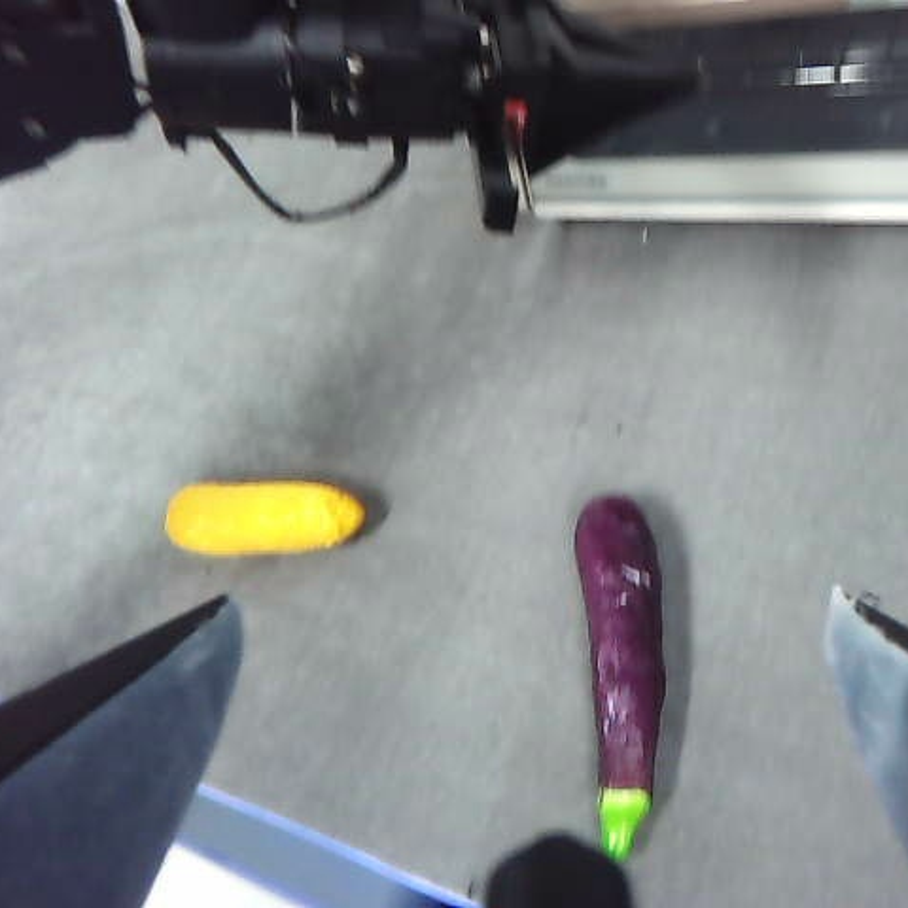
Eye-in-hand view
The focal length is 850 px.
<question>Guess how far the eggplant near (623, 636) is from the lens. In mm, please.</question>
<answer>Around 390 mm.</answer>
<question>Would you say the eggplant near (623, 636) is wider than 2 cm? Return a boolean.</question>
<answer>true</answer>
